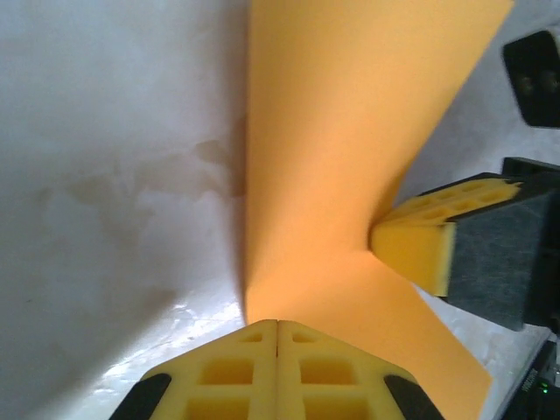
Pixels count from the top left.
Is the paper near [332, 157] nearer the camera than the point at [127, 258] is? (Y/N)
N.

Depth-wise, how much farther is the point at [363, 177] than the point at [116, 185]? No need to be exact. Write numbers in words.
Six centimetres.

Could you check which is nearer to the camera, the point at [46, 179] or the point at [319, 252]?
The point at [46, 179].

